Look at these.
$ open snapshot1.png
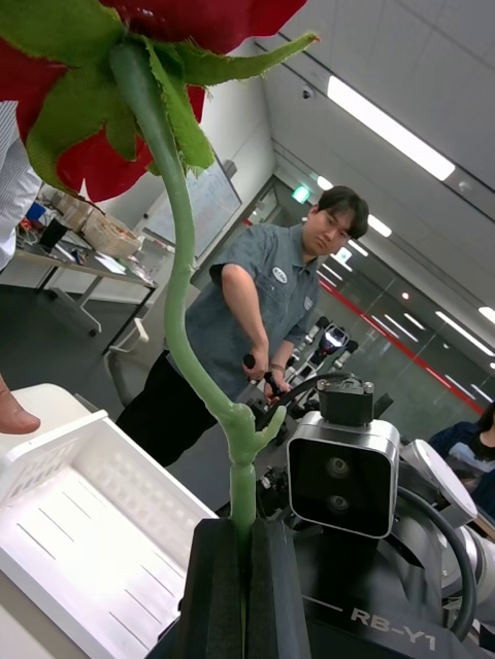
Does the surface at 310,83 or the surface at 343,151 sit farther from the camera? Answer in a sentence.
The surface at 343,151 is further.

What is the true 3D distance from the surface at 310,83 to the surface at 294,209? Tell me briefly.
About 2.51m, straight-line.

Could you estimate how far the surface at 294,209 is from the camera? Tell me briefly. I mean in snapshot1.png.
Looks like 6.20m.

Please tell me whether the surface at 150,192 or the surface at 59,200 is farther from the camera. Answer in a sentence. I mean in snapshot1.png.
The surface at 150,192 lies farther out.

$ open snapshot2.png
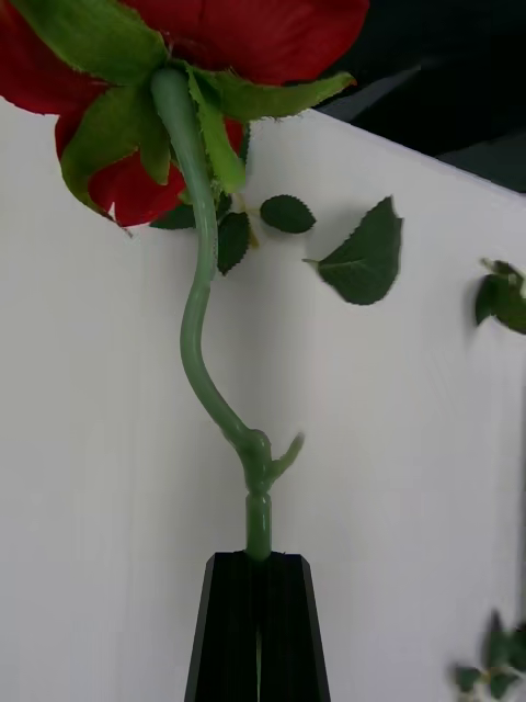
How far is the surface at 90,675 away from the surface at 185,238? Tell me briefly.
Around 0.27m, point to point.

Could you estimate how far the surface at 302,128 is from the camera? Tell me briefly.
Around 0.33m.

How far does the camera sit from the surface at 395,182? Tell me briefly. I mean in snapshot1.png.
Around 4.23m.

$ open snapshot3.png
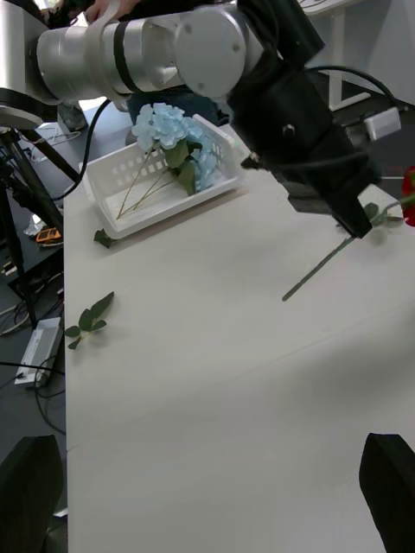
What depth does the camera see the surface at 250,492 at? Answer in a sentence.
It's roughly 0.41m from the lens.

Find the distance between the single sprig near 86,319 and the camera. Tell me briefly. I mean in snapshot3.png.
Estimated at 0.67m.

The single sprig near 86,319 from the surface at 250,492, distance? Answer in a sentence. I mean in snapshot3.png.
That's roughly 0.43m.

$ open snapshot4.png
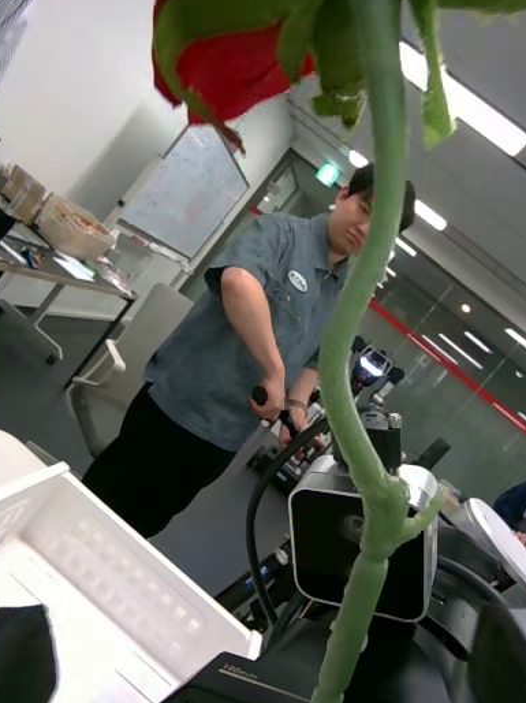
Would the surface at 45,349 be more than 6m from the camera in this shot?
no

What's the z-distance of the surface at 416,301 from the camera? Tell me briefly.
Approximately 5.79m.

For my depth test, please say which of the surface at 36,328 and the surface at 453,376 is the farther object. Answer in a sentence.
It's the surface at 453,376.

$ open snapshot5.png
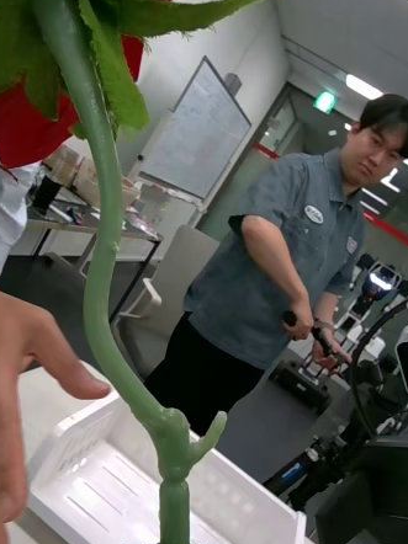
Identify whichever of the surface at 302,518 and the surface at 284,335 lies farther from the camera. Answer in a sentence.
My answer is the surface at 284,335.

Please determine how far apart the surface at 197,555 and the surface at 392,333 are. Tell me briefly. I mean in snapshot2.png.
Roughly 0.24m.

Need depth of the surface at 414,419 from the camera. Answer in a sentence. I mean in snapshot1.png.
It's roughly 5.50m from the lens.

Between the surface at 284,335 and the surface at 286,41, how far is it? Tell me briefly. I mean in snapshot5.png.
Approximately 5.02m.

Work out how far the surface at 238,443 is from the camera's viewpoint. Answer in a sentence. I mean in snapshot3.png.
I'd say 0.45m.

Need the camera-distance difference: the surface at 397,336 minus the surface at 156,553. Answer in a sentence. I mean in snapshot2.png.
My estimate is 0.10m.

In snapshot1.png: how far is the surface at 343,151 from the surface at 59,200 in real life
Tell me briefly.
Around 3.10m, point to point.

